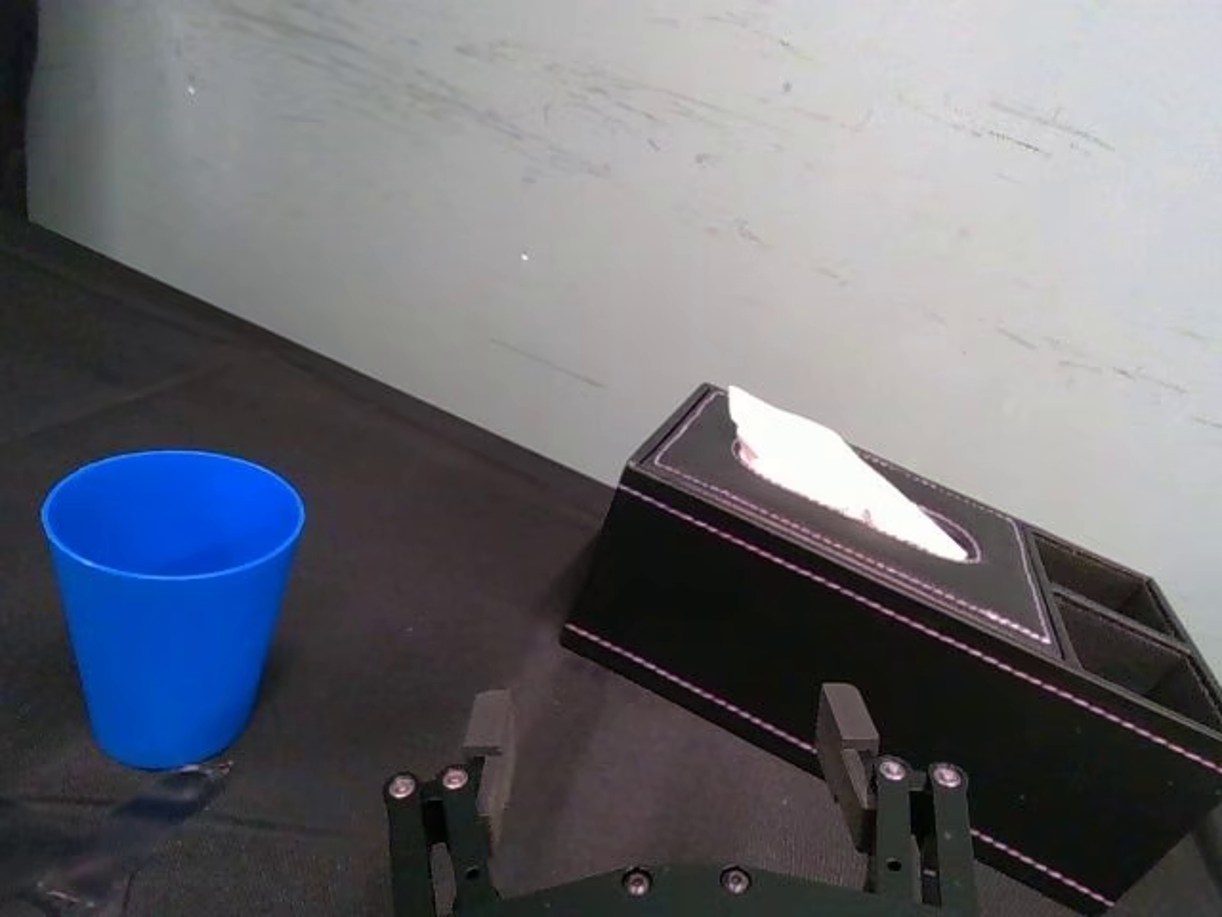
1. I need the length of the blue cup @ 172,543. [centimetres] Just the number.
9
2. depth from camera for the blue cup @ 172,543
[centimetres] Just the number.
24
